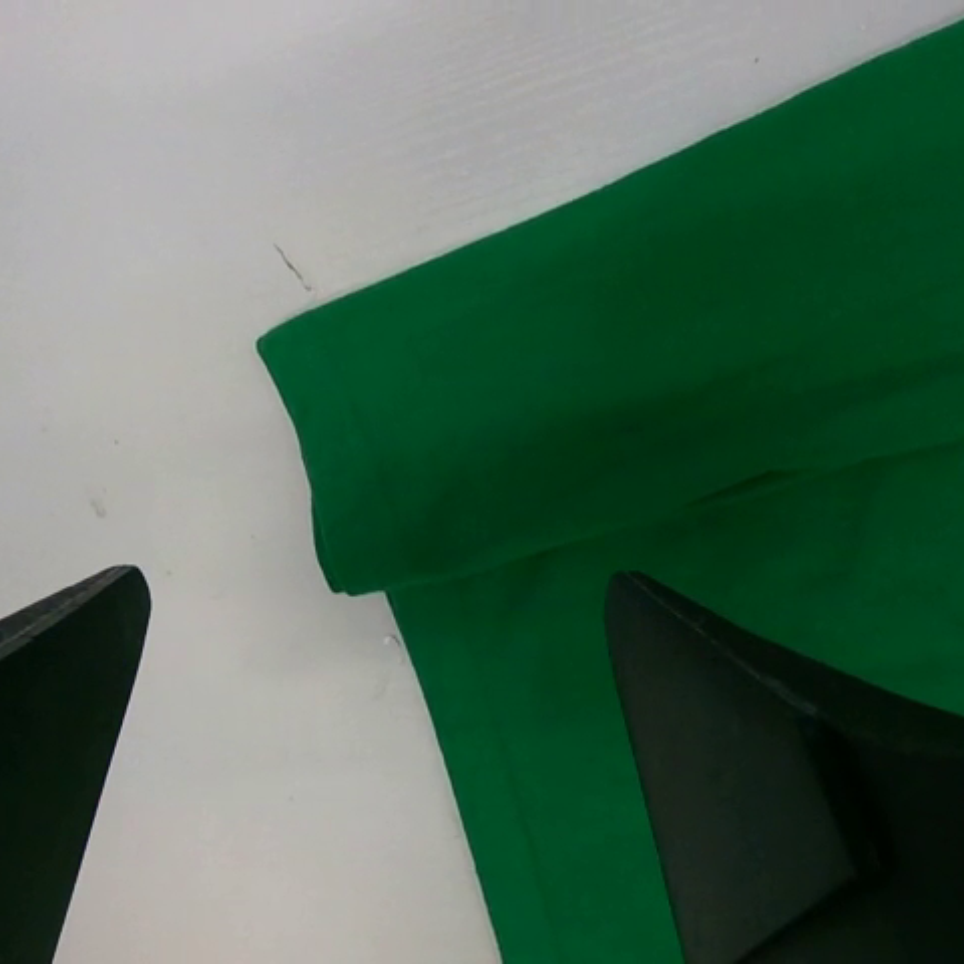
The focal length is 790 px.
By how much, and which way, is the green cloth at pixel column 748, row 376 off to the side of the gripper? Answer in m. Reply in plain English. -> Measured left/right from the fingertips, the green cloth at pixel column 748, row 376 sits 0.092 metres right.
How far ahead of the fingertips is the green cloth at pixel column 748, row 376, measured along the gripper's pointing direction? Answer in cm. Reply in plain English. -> The forward distance from the fingertips along the tool axis to the green cloth at pixel column 748, row 376 is 6.7 centimetres.
